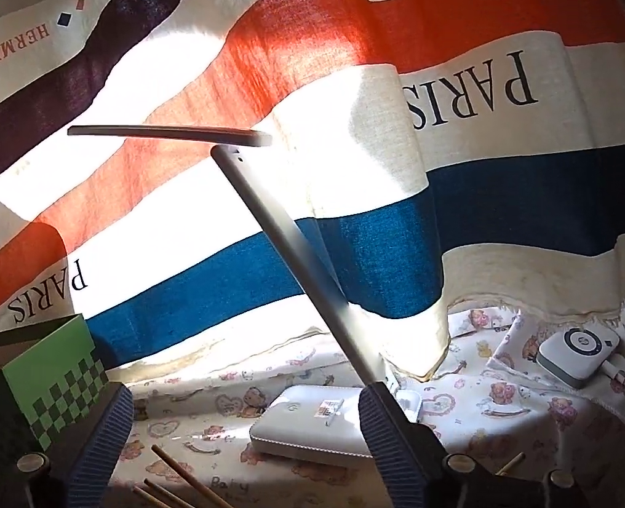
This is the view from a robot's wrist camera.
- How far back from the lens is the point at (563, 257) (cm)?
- 21.5 cm
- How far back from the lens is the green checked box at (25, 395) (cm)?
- 21.5 cm
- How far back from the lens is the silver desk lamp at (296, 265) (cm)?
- 25.0 cm
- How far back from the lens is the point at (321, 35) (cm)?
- 18.9 cm
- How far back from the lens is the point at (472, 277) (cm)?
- 29.5 cm
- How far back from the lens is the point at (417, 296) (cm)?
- 21.5 cm
